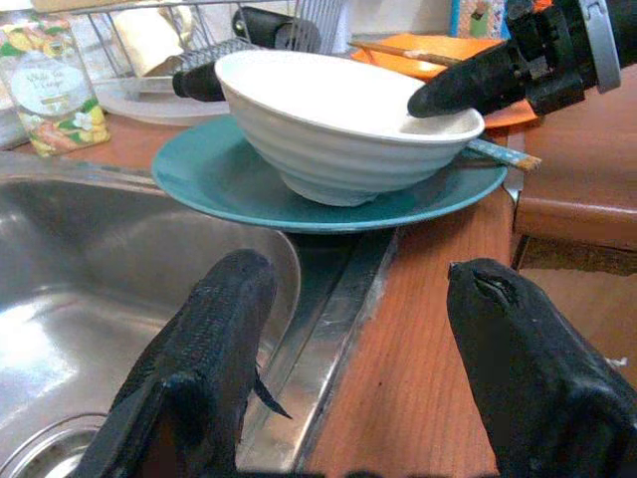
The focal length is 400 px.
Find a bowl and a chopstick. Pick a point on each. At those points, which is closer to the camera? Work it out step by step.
Bowl: at (372, 144), depth ≈ 18.3 cm
Chopstick: at (421, 55), depth ≈ 38.2 cm
Comparison: 18.3 < 38.2
Closer to the camera: bowl
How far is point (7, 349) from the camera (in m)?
0.389
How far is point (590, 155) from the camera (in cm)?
33.8
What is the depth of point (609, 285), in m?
0.325
